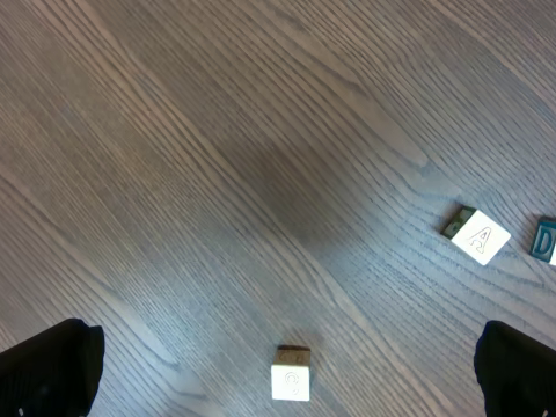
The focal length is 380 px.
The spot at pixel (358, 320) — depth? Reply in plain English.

The range from the camera to the spot at pixel (358, 320) is 32.2 cm.

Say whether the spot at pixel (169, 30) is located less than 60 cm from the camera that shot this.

yes

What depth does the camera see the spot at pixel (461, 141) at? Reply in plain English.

The spot at pixel (461, 141) has a depth from the camera of 30.0 cm.

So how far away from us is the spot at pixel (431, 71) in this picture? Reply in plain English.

In camera coordinates, the spot at pixel (431, 71) has a depth of 29.9 cm.

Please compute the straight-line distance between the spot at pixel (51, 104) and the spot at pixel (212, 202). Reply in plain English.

The distance from the spot at pixel (51, 104) to the spot at pixel (212, 202) is 17.8 cm.

